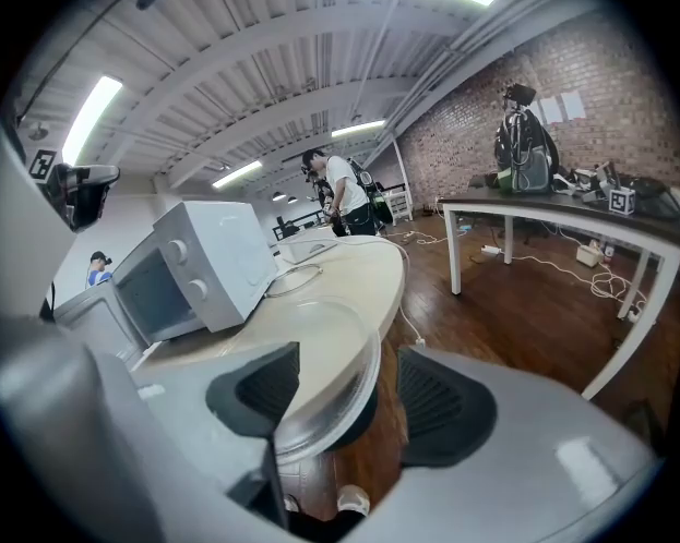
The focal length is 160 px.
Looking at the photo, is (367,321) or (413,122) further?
(413,122)

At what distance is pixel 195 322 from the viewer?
294 millimetres

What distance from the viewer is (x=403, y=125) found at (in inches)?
121.32

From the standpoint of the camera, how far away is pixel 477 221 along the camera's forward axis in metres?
2.188

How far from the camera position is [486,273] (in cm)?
113.0

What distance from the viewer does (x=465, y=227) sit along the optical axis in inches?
83.32

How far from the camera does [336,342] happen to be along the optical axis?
18.8 cm

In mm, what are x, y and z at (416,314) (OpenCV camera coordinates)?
(546, 313, 1098)

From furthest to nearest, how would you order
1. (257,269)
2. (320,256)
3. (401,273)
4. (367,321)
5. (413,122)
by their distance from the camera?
1. (413,122)
2. (320,256)
3. (257,269)
4. (401,273)
5. (367,321)

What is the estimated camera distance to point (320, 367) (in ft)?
0.532

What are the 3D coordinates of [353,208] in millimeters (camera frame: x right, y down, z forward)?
(125, -608, 1523)

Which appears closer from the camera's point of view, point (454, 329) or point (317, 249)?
point (317, 249)

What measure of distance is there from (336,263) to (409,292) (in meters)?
1.109

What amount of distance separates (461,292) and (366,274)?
1.172 metres

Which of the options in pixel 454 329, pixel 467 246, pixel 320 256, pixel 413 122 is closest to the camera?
pixel 320 256

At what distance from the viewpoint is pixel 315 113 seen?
2.533 meters

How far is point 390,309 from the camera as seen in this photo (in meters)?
0.210

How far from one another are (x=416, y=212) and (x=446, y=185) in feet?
4.204

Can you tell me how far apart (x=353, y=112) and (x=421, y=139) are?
1674 millimetres

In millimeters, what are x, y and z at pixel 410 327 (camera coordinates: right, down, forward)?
(471, 379, 1018)

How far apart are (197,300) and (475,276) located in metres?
1.684

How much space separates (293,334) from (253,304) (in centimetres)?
14.2
